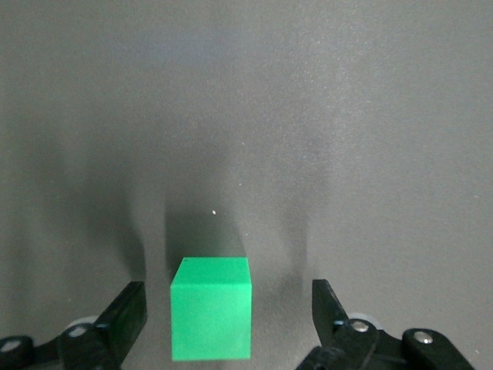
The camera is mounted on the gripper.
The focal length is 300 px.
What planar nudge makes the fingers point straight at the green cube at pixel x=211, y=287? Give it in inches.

0.2 inches left / 1.0 inches up

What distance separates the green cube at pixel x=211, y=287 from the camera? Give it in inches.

4.9 inches

